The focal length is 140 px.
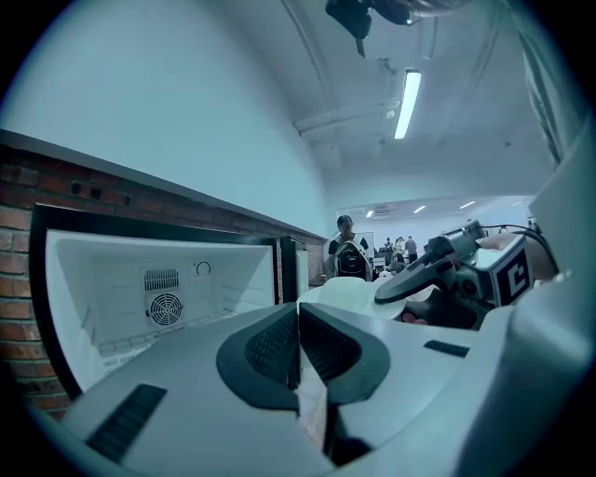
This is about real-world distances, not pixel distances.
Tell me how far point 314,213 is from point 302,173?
589mm

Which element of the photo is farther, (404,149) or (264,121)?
(404,149)

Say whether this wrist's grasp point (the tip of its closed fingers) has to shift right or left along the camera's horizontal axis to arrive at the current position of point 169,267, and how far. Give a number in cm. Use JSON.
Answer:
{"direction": "left", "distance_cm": 32.6}

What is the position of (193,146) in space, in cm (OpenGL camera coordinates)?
(-39.2, 34.6, -40.8)

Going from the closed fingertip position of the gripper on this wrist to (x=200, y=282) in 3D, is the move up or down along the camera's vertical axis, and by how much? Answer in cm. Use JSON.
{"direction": "down", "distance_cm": 7.7}

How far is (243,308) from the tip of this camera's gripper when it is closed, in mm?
331

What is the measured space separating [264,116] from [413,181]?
9.915 ft

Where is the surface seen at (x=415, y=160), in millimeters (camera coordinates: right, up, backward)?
(2528, 1642, -2246)

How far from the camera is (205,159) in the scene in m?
0.466

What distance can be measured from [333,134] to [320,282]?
2.346 m

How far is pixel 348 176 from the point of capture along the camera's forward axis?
111.47 inches

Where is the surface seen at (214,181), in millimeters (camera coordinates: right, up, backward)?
(-339, 235, -513)

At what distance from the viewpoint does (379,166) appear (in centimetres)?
256.8

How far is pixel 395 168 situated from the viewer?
2440mm

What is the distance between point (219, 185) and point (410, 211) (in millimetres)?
5008

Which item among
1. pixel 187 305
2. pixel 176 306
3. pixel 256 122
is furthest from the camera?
pixel 256 122

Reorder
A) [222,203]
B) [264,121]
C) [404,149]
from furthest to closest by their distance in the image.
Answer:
[404,149], [264,121], [222,203]

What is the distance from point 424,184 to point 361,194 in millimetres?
1373

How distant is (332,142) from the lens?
214.2 cm

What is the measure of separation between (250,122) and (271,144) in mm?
255

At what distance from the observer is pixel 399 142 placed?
2.160m

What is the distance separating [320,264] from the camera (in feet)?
8.462

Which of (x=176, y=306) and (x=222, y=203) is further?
(x=222, y=203)

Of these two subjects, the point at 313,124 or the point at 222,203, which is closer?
the point at 222,203

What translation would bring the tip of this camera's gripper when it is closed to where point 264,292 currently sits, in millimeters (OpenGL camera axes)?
(-89, -85, -231)

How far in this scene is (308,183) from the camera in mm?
1821

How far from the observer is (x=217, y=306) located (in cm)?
38.7
